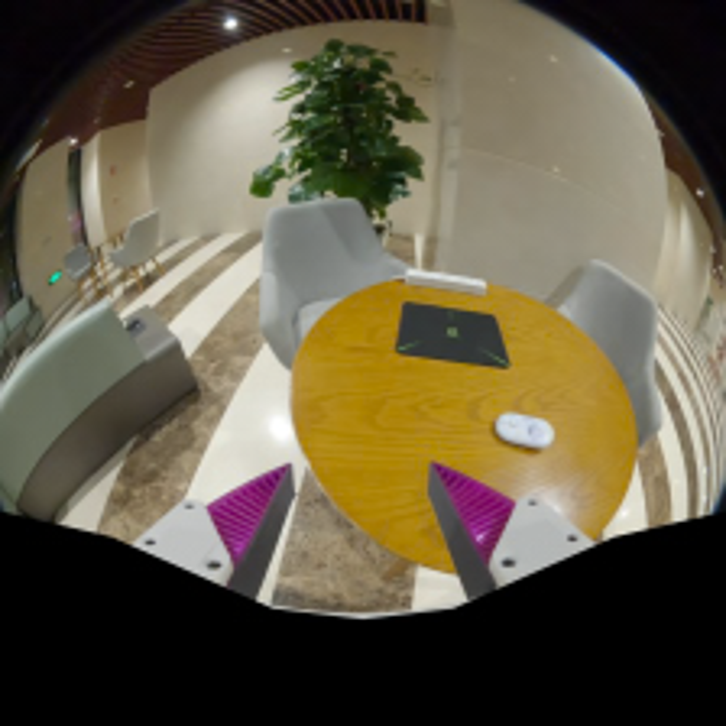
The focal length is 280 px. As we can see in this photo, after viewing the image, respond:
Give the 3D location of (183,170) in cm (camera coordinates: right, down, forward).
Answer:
(-299.1, -318.2, 308.4)

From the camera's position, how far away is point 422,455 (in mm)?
401

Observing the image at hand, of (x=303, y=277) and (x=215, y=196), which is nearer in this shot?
(x=303, y=277)

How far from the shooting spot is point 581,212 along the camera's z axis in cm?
86.4

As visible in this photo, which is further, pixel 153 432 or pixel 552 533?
pixel 153 432

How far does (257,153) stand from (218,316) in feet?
9.142

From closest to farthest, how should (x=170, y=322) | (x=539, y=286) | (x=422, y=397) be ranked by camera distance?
(x=422, y=397) → (x=539, y=286) → (x=170, y=322)

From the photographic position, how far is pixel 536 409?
457mm

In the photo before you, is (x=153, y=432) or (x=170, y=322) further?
(x=170, y=322)

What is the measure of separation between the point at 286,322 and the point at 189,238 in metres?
4.674

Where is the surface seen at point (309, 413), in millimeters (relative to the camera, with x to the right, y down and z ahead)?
(-88, 83, 454)

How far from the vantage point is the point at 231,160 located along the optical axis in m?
3.061

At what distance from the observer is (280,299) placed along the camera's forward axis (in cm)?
101.6

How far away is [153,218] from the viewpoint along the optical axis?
2004 mm

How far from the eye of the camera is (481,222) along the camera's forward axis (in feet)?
3.379

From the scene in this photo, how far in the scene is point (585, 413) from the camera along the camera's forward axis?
1.447ft

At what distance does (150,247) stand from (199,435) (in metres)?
2.324

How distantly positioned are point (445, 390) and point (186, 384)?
143.3 cm

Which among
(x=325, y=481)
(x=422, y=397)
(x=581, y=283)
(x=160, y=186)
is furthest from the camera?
(x=160, y=186)

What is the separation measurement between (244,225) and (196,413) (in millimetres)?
3626

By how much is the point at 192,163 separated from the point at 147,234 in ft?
7.206

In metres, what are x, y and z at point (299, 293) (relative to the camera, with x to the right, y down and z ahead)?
(-0.290, -0.313, 1.246)

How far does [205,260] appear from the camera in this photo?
120.82 inches
